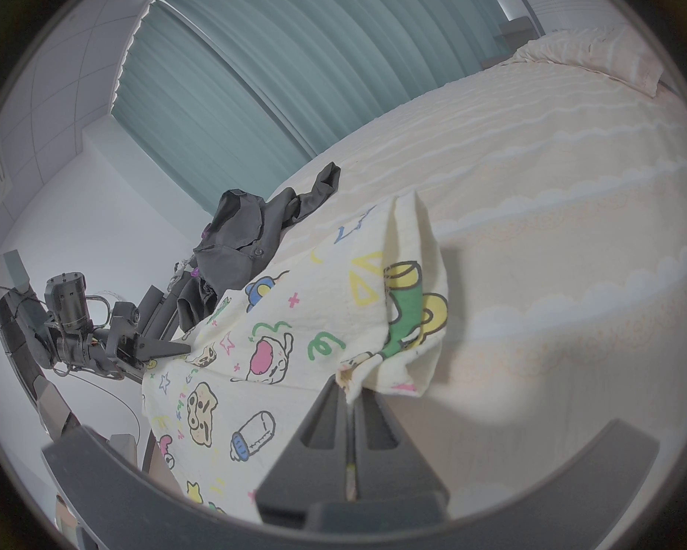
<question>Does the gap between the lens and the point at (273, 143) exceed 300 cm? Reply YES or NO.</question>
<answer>NO</answer>
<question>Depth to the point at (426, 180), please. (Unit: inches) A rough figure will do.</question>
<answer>about 7 in</answer>
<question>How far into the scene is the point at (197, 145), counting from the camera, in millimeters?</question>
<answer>about 1384 mm</answer>
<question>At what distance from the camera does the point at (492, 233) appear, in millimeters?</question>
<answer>about 98 mm</answer>
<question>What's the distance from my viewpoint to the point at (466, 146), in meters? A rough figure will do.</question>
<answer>about 0.17 m</answer>
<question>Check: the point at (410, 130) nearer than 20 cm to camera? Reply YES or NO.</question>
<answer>NO</answer>
